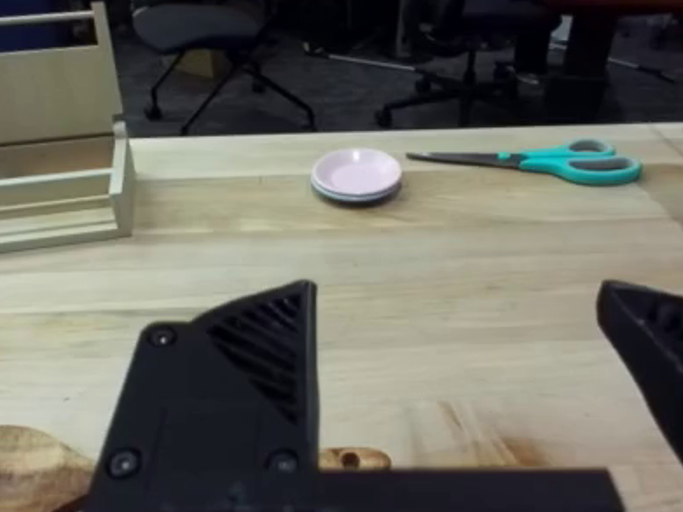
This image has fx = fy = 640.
Query: What distance separates the spot at x=570, y=7 from the camera?
Result: roughly 1.816 m
Query: camera to the spot at x=615, y=194 distance pls
Result: roughly 0.565 m
Query: which is nearer, the spot at x=325, y=348 or the spot at x=290, y=79
Result: the spot at x=325, y=348
Query: The spot at x=376, y=339 is less than 0.24 m from camera, true? True or false?
Result: false
